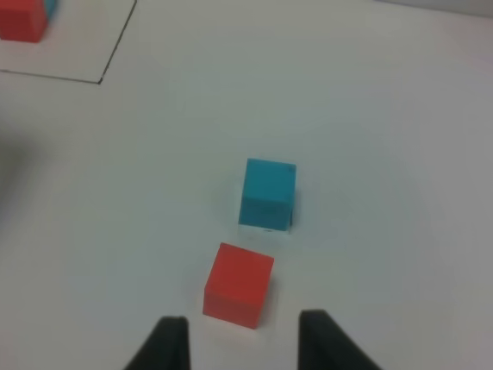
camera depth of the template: 0.56 metres
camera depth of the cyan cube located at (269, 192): 0.41 metres
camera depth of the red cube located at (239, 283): 0.36 metres
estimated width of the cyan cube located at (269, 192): 0.04 metres
